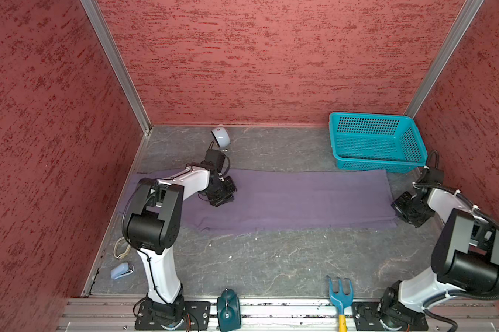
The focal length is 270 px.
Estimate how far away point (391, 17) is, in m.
0.887
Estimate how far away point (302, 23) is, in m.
0.892
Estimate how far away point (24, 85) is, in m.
0.630
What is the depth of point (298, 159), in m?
1.127
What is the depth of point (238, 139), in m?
1.192
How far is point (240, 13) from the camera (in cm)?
86.6
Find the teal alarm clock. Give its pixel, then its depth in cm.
(228, 306), 70.2 cm
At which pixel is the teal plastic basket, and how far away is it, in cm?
(388, 143), 117.9 cm
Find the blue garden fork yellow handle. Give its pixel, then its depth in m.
(342, 299), 0.765 m
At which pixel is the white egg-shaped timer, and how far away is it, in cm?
(220, 134), 109.5 cm
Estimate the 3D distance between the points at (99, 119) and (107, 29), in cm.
30.8
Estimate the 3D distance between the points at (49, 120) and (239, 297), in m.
0.721
